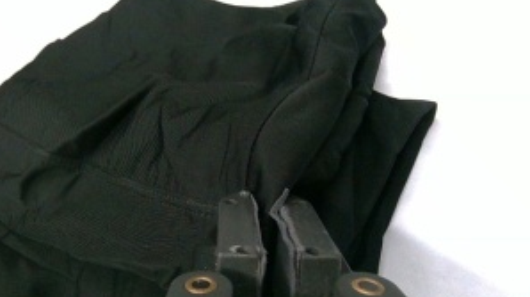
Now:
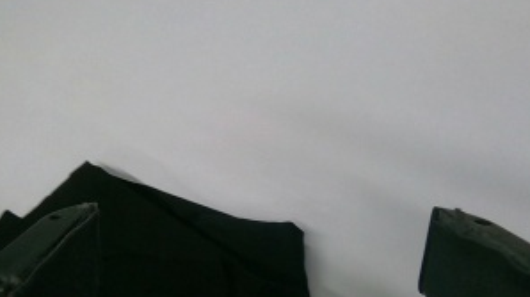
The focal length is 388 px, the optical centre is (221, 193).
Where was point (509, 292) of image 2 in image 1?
on the gripper
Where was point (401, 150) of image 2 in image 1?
out of view
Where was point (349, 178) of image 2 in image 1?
out of view
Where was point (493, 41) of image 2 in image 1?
out of view
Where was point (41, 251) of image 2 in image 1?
on the gripper
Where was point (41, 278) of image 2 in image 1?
on the gripper
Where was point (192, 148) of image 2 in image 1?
out of view
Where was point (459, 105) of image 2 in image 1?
out of view
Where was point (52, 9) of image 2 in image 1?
out of view
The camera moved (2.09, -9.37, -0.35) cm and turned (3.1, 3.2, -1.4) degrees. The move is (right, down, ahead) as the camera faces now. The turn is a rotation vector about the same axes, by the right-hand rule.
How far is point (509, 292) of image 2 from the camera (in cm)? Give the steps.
Same point in image 1: it moves with the camera, so can't triangulate
Estimated depth ≈ 6.9 cm
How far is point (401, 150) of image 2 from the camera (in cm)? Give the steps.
Same point in image 1: out of view, so can't triangulate
Estimated depth ≈ 18.8 cm
